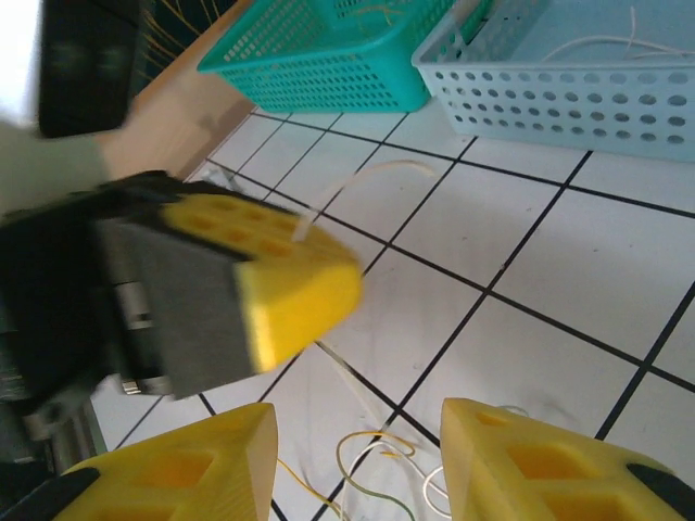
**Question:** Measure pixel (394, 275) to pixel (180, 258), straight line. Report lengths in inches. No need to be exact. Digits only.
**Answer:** 10

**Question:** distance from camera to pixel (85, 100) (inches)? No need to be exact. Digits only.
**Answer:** 5

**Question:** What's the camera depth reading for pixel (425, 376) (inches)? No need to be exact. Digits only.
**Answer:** 11

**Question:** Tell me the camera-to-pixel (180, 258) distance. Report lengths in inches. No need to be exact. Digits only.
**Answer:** 4

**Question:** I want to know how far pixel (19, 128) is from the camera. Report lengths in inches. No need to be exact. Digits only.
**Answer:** 4

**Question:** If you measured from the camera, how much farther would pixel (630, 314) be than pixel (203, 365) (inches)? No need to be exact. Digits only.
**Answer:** 5

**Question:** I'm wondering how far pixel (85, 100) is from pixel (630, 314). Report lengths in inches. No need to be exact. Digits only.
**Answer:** 11

